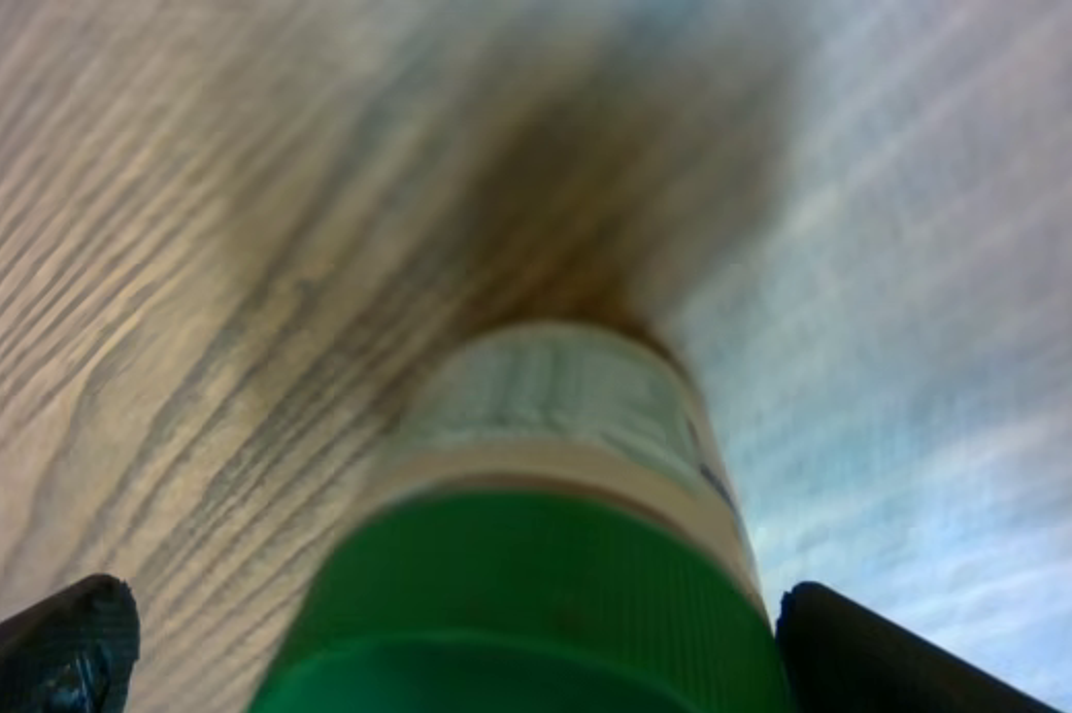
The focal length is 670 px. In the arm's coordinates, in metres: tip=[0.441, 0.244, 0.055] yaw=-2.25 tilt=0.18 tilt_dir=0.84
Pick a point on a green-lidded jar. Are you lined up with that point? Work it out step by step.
Green-lidded jar: pixel (532, 608)
Spot straight below the gripper: (509, 416)
Error right in the picture: about 0.011 m
Error up in the picture: about 0.022 m, after correcting for the viewing angle (in raw pixels, the point is below the landing spot)
Picture right, in the arm's axes = (cos(yaw), sin(yaw)) = (cos(-2.25), sin(-2.25)) = (-0.628, -0.778)
Picture up, in the arm's axes = (-sin(yaw), cos(yaw)) = (0.778, -0.628)
Move = error right * picture right + error up * picture up = 0.011 * (-0.628, -0.778) + 0.022 * (0.778, -0.628) = (0.010, -0.022) m
Goal = tip + move = (0.441, 0.244) + (0.010, -0.022) = (0.451, 0.222) m
Length of the move = sqrt(0.010^2 + (-0.022)^2) = 0.024 m
Lined up (within 0.02 m)? 0.024 >= 0.02, so no
